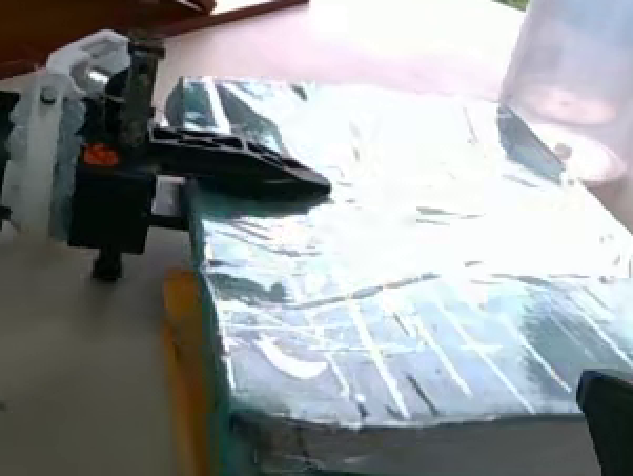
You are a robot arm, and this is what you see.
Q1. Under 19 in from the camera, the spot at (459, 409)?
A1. yes

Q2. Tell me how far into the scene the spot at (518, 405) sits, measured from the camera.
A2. 9 in

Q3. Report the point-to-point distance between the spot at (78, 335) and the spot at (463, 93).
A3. 14 in

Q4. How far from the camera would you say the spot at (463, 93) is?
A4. 23 in

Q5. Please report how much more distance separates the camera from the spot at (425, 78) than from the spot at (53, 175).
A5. 12 in

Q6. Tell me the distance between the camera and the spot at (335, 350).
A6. 9 in

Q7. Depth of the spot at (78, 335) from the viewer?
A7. 12 in

